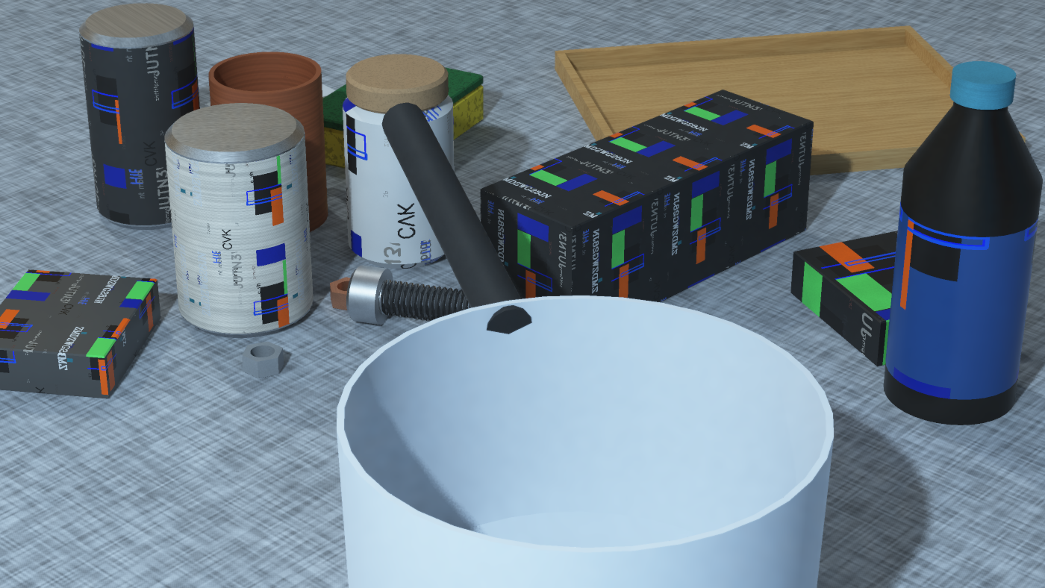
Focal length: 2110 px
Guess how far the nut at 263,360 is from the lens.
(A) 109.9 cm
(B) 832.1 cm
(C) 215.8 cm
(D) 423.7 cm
A

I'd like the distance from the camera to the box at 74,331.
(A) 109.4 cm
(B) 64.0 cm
A

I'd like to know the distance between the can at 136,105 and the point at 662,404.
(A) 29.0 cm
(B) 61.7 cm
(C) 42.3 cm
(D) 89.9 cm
C

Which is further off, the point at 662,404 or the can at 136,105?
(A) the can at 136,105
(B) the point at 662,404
A

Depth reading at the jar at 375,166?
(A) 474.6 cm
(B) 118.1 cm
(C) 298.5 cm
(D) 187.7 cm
B

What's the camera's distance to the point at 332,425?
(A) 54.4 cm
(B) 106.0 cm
B

